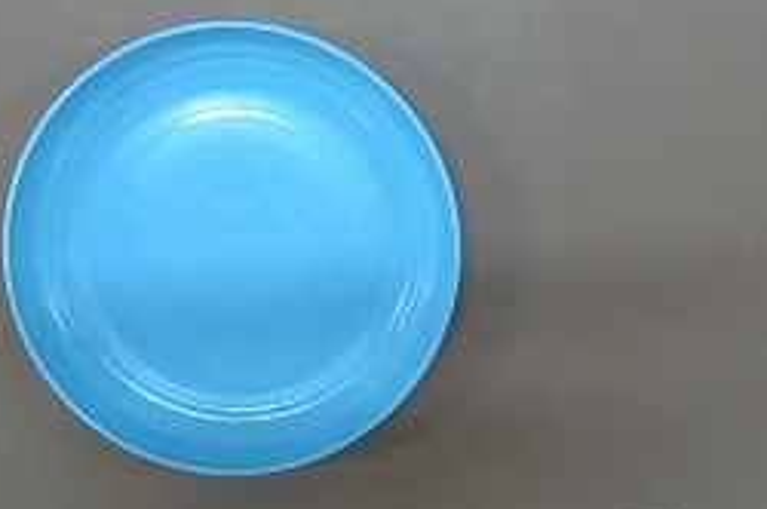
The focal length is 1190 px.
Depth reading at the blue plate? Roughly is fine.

about 21 inches

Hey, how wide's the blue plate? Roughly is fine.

about 8 inches

